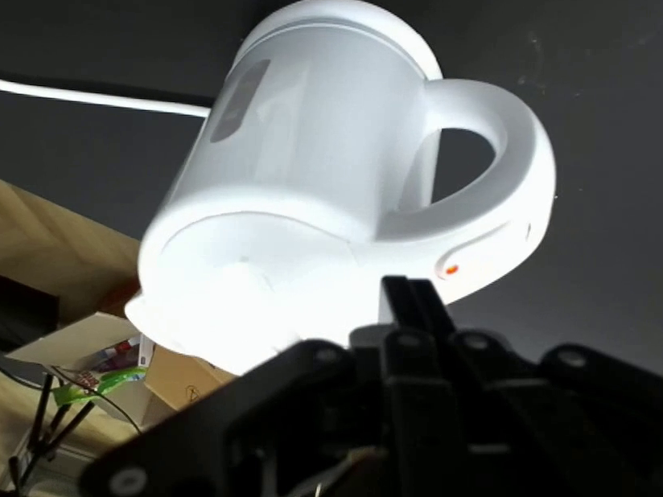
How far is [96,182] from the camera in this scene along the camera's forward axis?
460 millimetres

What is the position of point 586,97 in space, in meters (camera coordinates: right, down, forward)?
(0.149, -0.088, 0.353)

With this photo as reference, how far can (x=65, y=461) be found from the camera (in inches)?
102.98

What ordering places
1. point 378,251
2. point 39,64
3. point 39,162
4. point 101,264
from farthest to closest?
1. point 101,264
2. point 39,162
3. point 39,64
4. point 378,251

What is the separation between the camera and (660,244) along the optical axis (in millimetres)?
419

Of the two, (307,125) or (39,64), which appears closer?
(307,125)

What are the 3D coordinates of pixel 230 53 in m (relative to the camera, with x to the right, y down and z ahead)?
(-0.064, -0.122, 0.368)

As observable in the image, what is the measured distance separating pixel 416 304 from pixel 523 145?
0.13 meters

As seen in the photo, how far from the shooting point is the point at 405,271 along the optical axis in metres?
0.23

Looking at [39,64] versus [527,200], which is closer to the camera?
[527,200]

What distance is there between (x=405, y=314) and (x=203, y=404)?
0.06 metres

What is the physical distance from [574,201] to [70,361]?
1448 mm

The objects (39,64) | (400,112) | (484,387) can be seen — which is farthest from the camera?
(39,64)

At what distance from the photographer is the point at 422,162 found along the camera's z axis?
297 mm

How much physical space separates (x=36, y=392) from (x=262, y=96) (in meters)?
2.43

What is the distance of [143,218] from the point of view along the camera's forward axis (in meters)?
0.48

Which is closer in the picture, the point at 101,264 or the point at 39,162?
the point at 39,162

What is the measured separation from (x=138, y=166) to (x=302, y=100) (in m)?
0.22

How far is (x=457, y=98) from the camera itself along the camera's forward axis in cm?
30.3

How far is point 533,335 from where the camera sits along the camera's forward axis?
1.663 ft

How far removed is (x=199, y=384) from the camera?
4.429 feet

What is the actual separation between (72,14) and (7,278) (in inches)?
67.87

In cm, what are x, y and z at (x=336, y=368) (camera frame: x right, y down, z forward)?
(0.1, 2.4, 11.7)
